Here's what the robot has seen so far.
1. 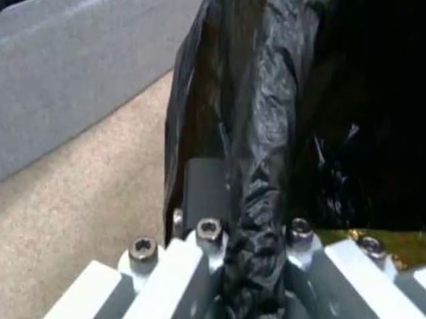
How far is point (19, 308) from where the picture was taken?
Approx. 16in

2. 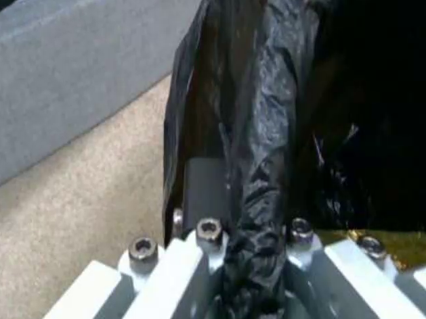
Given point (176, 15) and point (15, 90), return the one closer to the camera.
Point (15, 90)

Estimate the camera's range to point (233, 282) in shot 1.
Approx. 4in

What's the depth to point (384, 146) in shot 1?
Approx. 10in

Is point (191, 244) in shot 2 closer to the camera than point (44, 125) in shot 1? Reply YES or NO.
YES

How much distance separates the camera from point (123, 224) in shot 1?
Approx. 19in

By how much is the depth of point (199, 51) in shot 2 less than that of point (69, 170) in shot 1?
15in

